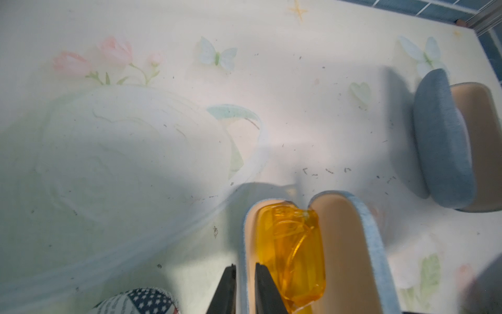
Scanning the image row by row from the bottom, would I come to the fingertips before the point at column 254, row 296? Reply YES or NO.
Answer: NO.
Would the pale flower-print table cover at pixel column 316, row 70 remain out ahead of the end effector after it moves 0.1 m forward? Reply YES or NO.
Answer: YES
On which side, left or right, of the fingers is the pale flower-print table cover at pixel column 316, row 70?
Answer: Right, no doubt.
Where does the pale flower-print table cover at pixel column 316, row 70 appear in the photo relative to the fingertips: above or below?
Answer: In the photo, the pale flower-print table cover at pixel column 316, row 70 is above the fingertips.
